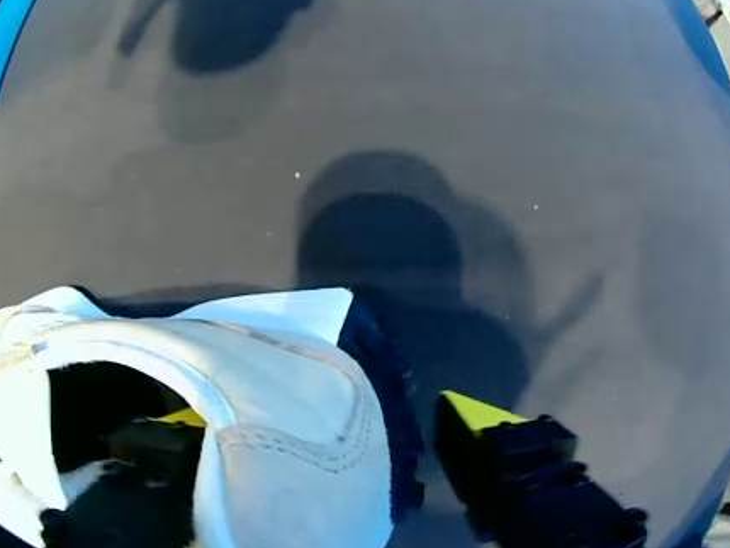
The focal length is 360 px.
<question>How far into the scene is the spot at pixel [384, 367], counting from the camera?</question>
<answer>around 5.8 in</answer>
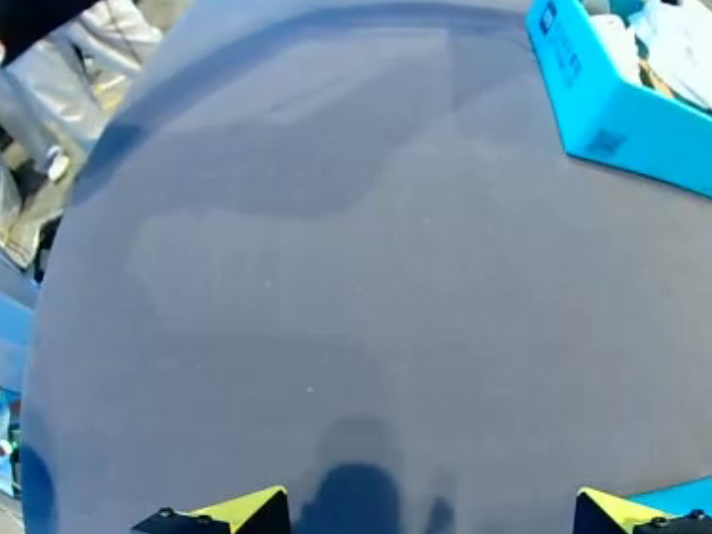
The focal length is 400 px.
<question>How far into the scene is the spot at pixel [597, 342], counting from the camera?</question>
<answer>around 13.3 in</answer>
